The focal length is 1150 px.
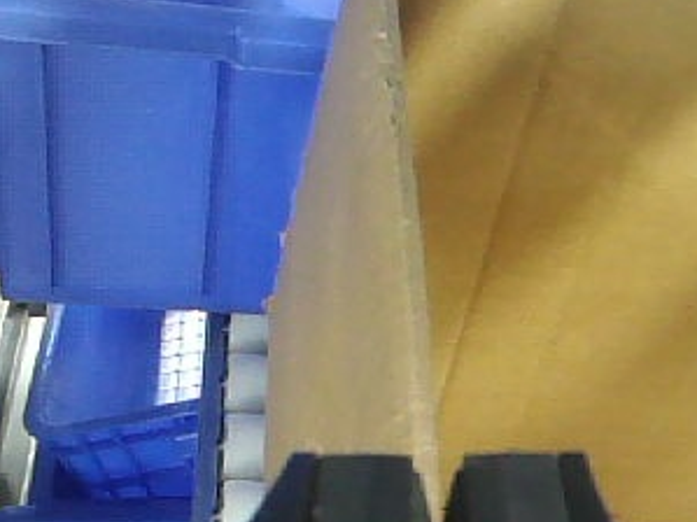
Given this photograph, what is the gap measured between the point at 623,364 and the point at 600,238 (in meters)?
0.054

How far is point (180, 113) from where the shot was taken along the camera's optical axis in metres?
0.474

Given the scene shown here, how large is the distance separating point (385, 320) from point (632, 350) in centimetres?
19.4

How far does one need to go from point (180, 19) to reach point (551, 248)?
174mm

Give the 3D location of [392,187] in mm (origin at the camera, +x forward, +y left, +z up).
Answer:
(213, -8, 14)

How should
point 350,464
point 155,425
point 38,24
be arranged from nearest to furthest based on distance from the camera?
point 350,464
point 38,24
point 155,425

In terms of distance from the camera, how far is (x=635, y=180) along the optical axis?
0.329 metres

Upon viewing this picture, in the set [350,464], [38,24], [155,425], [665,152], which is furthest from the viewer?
[155,425]

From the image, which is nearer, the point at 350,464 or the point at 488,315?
the point at 350,464

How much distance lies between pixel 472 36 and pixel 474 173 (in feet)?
0.153

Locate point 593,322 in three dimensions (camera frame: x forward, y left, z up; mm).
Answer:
(365, -78, -20)

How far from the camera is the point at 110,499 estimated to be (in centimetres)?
93.1

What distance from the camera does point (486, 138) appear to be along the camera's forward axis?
31.9 centimetres

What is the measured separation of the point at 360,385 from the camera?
0.206 metres

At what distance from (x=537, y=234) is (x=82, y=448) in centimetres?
64.1

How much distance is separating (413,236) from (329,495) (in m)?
0.100

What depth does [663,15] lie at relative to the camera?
0.953 ft

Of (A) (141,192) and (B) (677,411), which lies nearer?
(B) (677,411)

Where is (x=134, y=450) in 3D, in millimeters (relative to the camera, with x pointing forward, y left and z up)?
(907, 164, -145)

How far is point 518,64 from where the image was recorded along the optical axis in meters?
0.301

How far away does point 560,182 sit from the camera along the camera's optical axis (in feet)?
1.084

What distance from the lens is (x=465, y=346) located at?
1.251ft

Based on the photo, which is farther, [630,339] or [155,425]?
[155,425]
